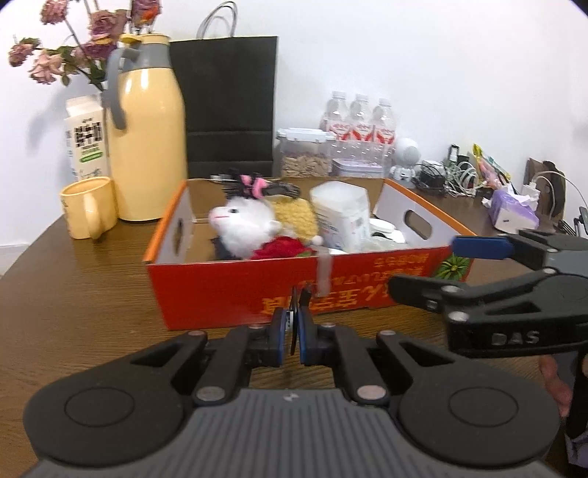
Operator: Identify the one closer to the camera: the spot at (180,218) or the spot at (437,262).
Robot: spot at (437,262)
Operator: please estimate depth for the spot at (318,44)
Measure in centimeters.
Robot: 52.7
Operator: checking depth order, the spot at (501,210) or the spot at (133,122) nearer the camera?
Robot: spot at (133,122)
Operator: Which is at less depth: the spot at (141,251) or the spot at (70,348)?
Robot: spot at (70,348)
